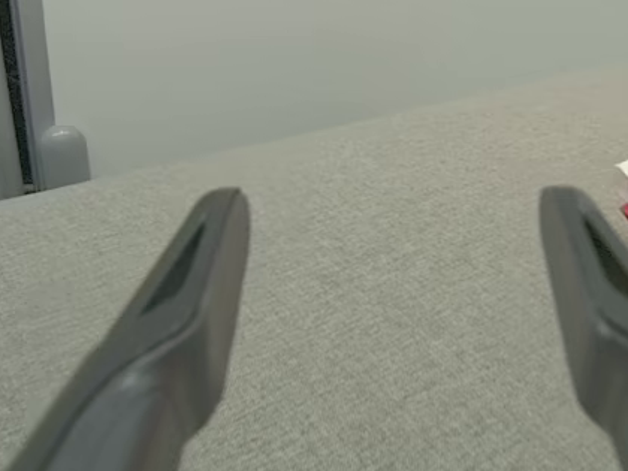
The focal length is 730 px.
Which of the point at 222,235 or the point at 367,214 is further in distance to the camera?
the point at 367,214

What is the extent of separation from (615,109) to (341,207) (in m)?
0.234

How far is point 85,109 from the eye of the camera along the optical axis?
26.95 inches

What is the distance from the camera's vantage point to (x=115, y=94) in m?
0.693

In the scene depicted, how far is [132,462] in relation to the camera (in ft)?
0.232

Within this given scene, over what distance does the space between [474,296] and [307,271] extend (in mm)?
67

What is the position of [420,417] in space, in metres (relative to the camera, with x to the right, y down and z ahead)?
(0.033, 0.056, 0.231)

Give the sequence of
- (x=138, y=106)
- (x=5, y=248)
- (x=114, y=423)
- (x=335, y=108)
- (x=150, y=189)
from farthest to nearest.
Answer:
(x=335, y=108)
(x=138, y=106)
(x=150, y=189)
(x=5, y=248)
(x=114, y=423)

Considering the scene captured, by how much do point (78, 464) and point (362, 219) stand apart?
0.878 feet

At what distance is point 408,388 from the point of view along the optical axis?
0.792 feet

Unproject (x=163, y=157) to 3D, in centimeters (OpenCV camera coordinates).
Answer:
(-14.8, -7.9, 74.9)

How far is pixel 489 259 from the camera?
303 millimetres

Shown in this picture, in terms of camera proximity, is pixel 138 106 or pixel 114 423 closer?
pixel 114 423

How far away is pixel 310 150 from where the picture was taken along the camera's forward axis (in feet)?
1.302

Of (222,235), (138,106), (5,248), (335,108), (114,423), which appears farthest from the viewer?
(335,108)

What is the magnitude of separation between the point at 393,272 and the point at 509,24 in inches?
28.19

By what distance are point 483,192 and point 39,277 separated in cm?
19.8

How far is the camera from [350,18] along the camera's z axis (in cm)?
77.9

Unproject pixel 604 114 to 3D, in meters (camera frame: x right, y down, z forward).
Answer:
(0.187, -0.078, 0.450)

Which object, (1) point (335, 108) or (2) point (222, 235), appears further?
(1) point (335, 108)

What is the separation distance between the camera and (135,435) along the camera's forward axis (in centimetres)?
7.2

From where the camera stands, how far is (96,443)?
0.070m

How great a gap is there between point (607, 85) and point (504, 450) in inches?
14.44
